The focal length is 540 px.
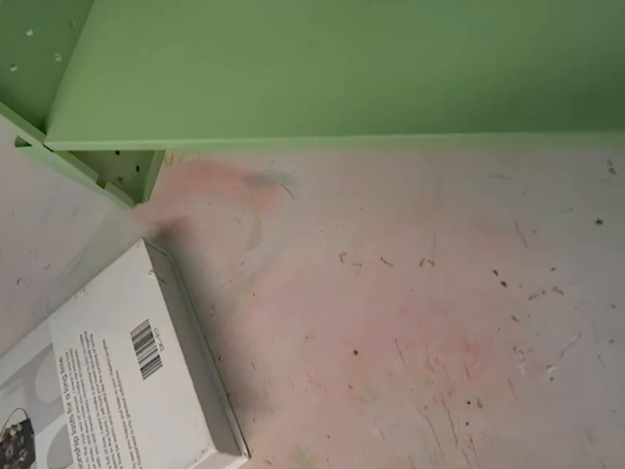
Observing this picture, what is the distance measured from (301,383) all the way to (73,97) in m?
0.255

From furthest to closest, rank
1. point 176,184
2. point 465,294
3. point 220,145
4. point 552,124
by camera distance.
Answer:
point 176,184
point 465,294
point 220,145
point 552,124

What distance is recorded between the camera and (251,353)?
0.392 meters

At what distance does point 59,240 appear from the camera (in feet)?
1.711

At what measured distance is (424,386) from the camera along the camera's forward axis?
345 mm

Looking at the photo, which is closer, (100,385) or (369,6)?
(369,6)

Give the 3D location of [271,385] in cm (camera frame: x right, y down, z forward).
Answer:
(-3.1, 9.6, 37.8)

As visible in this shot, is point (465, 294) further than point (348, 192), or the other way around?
point (348, 192)

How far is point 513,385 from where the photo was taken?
0.329 metres

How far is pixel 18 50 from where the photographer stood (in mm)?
364

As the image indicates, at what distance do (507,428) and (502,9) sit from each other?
199mm

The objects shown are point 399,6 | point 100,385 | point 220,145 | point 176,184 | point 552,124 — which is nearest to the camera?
point 552,124

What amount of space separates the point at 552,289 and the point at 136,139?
256 millimetres

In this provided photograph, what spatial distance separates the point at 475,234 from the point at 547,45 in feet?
0.453

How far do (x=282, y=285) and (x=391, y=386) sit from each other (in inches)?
3.93

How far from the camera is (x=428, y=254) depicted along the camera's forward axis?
0.373 m

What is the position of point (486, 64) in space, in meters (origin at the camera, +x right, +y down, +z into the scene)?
(0.072, -0.070, 0.258)

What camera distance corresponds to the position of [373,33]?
0.289m

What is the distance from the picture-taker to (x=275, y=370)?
38.2 centimetres

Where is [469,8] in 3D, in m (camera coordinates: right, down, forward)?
(0.070, -0.099, 0.272)

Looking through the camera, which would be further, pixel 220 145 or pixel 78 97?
pixel 78 97

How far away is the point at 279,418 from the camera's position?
1.207 feet

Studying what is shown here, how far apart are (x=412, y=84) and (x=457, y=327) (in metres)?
0.147
